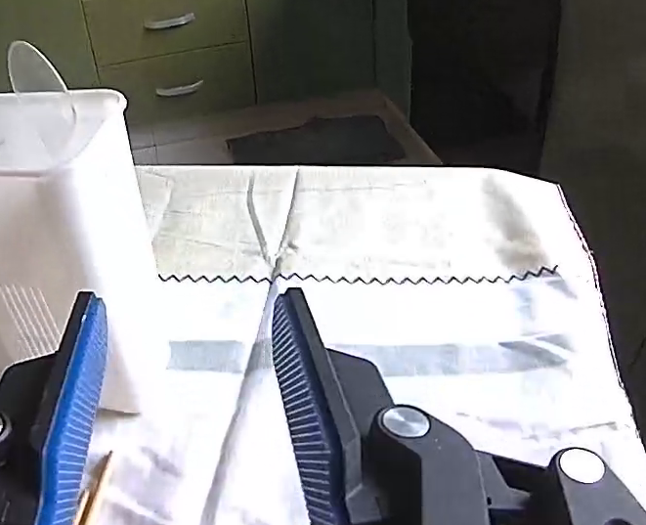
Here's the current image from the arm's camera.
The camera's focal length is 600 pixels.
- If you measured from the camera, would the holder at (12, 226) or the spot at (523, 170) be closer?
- The holder at (12, 226).
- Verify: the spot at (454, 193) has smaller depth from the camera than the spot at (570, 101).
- Yep.
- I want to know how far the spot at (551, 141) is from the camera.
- Roughly 1.070 meters.
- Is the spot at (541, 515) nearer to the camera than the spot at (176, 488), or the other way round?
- The spot at (541, 515).
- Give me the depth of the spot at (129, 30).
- Roughly 1.569 meters.
